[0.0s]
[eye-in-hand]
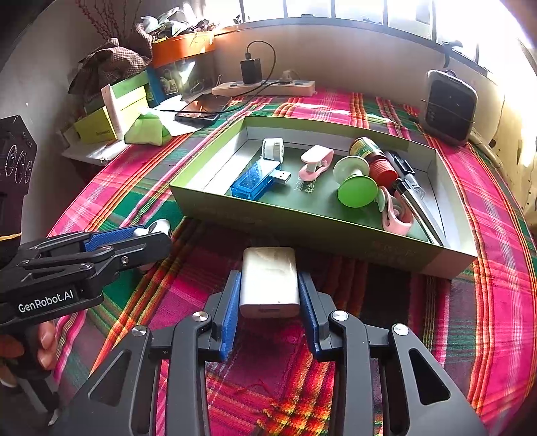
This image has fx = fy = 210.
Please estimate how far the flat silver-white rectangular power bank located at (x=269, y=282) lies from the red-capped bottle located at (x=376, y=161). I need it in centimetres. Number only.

14.0

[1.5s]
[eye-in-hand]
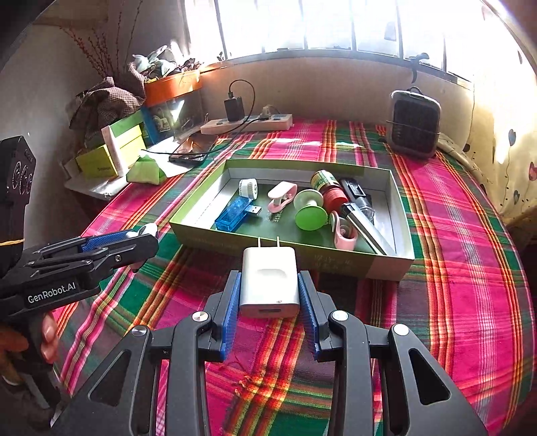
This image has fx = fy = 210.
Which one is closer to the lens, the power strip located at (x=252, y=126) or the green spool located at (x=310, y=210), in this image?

green spool

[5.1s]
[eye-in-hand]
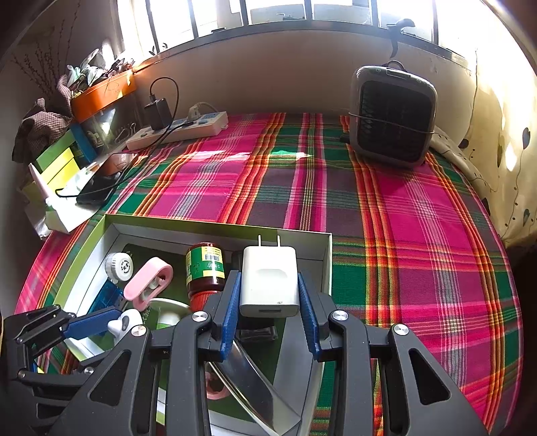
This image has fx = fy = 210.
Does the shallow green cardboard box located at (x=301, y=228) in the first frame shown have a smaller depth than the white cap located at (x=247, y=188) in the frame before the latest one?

Yes.

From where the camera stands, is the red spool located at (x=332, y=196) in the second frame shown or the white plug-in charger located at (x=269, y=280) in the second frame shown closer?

white plug-in charger

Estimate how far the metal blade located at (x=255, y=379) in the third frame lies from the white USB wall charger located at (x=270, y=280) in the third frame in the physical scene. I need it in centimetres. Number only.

5.8

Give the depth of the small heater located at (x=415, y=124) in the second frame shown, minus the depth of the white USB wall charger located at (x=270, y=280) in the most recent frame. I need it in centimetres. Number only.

17.8

